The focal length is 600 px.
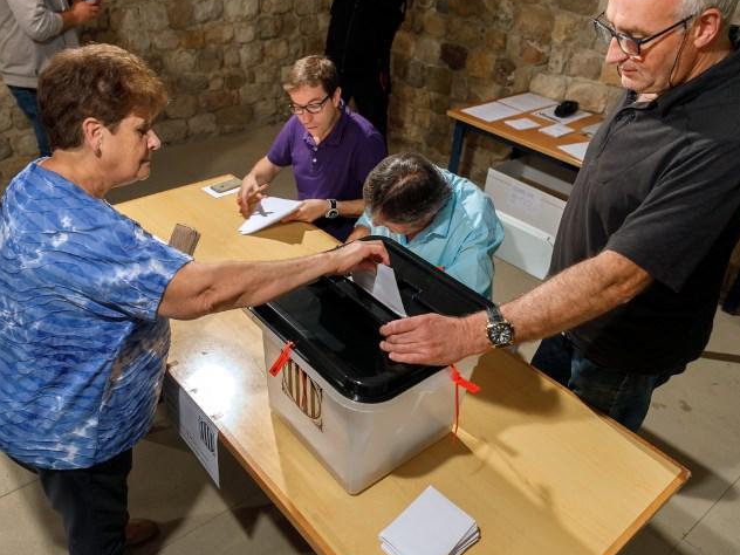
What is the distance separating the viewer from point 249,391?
4.66ft

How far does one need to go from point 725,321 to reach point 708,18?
7.77 ft

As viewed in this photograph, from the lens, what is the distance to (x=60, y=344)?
1.15m

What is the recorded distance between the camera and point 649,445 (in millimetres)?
1330

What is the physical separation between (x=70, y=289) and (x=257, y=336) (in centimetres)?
60

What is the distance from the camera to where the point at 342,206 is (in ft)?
7.52

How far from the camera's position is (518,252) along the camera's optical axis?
10.8ft

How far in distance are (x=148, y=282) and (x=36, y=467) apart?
59cm

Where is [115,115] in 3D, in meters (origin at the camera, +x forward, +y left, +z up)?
(1.14, 0.49, 0.31)

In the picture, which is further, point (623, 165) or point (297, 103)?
point (297, 103)

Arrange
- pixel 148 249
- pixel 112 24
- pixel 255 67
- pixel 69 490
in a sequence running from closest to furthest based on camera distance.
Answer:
pixel 148 249 → pixel 69 490 → pixel 112 24 → pixel 255 67

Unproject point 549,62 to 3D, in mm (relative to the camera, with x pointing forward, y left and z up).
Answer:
(3646, -1080, 1293)

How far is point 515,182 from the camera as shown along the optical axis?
316cm

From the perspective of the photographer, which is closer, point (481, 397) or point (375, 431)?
point (375, 431)

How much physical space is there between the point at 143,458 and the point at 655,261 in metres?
1.81

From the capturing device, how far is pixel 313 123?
2.23m

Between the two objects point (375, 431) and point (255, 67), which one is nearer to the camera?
point (375, 431)

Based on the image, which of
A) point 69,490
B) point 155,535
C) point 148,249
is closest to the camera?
point 148,249

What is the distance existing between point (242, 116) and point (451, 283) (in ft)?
13.2

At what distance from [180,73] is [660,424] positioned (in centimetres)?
384

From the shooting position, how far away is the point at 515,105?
356cm

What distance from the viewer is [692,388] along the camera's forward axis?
8.67ft

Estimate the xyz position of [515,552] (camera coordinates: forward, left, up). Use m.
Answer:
(1.09, -0.27, -0.50)
